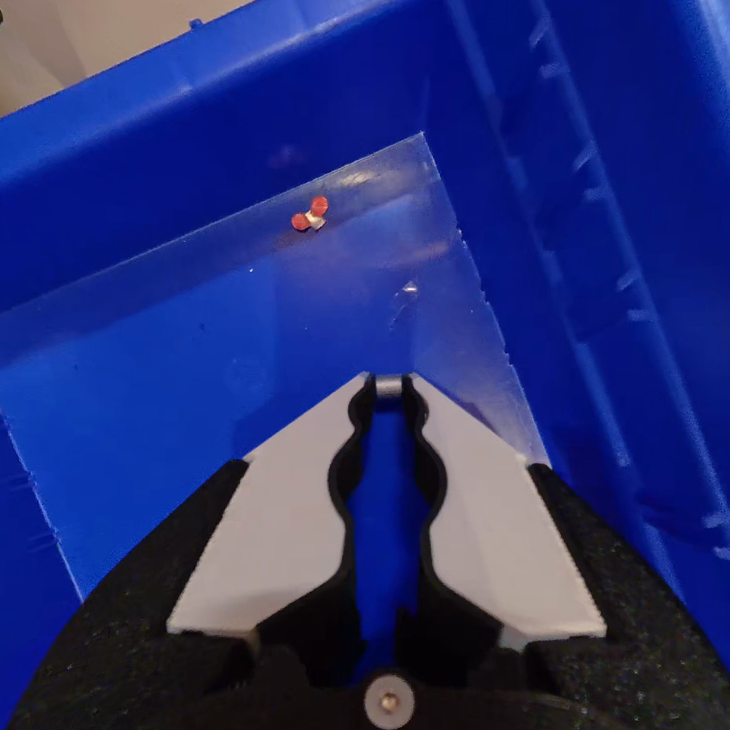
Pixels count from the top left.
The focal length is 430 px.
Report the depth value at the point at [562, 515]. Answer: I'd say 3.0 inches.
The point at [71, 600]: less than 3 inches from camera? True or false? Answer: false
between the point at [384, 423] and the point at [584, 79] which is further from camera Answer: The point at [384, 423] sits farther back.
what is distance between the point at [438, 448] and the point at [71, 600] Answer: Estimated: 6.2 inches.
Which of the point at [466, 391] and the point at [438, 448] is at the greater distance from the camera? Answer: Probably the point at [466, 391].
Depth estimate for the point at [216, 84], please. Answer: Maybe 4.7 inches.
